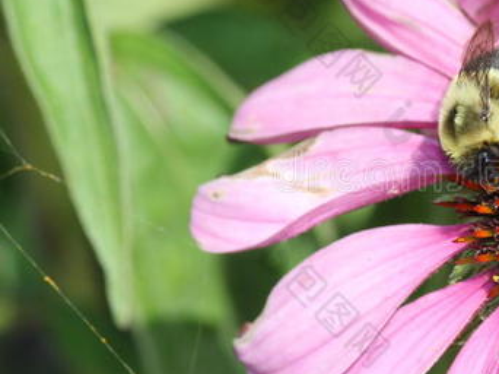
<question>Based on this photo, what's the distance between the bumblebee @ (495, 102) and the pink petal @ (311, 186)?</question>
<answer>0.8 inches</answer>
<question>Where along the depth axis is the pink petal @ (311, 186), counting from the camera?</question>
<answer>7.4 inches</answer>
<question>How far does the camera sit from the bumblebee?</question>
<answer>7.3 inches</answer>
